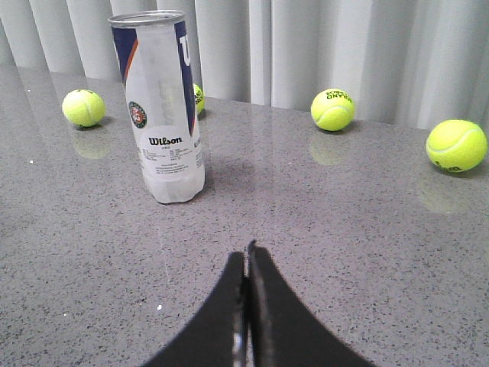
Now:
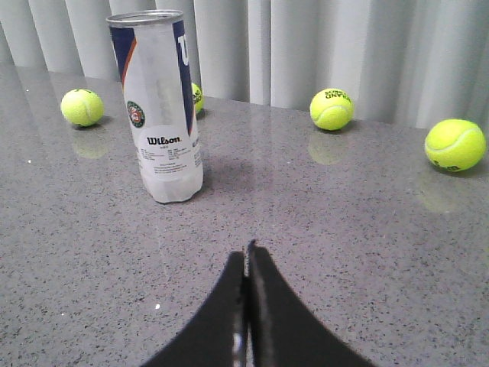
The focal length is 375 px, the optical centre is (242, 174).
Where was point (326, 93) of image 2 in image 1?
[327, 94]
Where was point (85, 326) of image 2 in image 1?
[88, 327]
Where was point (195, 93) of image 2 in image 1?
[196, 94]
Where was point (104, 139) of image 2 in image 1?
[105, 139]
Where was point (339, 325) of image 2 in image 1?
[341, 326]
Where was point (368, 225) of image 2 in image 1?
[370, 225]
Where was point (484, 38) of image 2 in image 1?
[486, 39]
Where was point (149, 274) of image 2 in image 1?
[151, 274]
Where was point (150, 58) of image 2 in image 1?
[153, 59]
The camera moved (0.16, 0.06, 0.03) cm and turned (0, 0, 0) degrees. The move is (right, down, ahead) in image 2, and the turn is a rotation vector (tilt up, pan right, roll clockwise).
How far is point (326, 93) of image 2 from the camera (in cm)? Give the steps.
Same point in image 1: (327, 94)
Lens distortion: small
With the camera's turn undone = (327, 94) rotated by (0, 0, 0) degrees = (327, 94)
Disparity in x = 327 − 326 = 1 px, too small to triangulate
Depth ≈ 60.9 cm
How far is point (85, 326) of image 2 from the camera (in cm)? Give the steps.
Same point in image 1: (88, 327)
Lens distortion: small
With the camera's turn undone = (88, 327) rotated by (0, 0, 0) degrees = (88, 327)
Disparity in x = 88 − 85 = 3 px, too small to triangulate
Depth ≈ 30.7 cm
